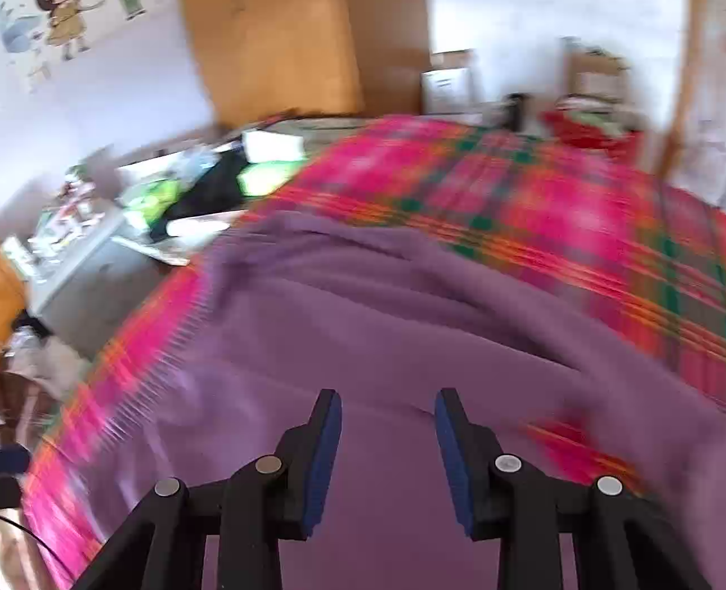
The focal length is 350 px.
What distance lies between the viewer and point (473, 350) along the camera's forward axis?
0.188m

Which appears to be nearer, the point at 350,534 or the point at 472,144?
the point at 350,534

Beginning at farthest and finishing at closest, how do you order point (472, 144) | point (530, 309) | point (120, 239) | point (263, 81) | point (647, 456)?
point (263, 81)
point (120, 239)
point (472, 144)
point (530, 309)
point (647, 456)

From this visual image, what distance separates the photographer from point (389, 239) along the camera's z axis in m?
0.290

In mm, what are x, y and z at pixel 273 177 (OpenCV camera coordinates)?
(-167, -217, 597)

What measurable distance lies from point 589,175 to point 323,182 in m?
0.335

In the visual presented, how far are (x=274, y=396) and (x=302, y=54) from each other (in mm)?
1027

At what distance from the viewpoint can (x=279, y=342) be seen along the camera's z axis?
0.755ft

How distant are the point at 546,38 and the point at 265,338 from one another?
1308 millimetres

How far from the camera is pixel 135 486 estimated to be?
175 millimetres

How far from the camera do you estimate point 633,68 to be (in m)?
0.694

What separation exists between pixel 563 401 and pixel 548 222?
0.202m

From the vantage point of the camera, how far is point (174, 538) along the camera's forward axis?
0.049 meters

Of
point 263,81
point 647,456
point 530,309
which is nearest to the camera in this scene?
point 647,456

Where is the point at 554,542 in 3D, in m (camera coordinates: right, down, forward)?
(0.035, 0.046, 0.044)

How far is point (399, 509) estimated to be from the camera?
6.08 inches

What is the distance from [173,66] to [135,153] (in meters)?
0.404

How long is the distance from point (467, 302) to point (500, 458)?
6.44 inches

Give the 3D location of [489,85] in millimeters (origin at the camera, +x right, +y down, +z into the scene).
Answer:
(480, -834, 1106)

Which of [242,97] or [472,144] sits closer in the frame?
[472,144]

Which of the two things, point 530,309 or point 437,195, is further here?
point 437,195

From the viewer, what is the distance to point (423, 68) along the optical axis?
1.114 m

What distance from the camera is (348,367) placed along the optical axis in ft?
0.703
